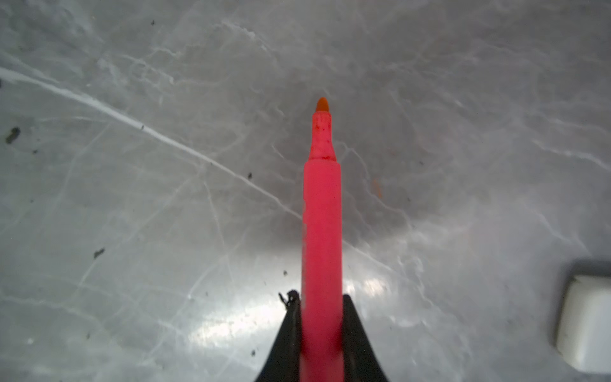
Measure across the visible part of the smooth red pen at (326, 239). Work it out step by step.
True size ≈ 1.4 cm
Endpoints: (302, 239), (341, 239)
Size in pixels = 341 − 302 = 39 px
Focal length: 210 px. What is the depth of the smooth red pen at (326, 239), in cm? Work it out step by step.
Distance from the camera = focal length × true size / size in pixels = 210 × 1.4 / 39 = 7.5 cm
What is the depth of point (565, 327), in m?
0.141
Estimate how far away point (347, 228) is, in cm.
12.8
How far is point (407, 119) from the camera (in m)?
0.125
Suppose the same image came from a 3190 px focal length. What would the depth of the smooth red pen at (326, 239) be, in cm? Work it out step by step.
Distance from the camera = focal length × true size / size in pixels = 3190 × 1.4 / 39 = 114.5 cm
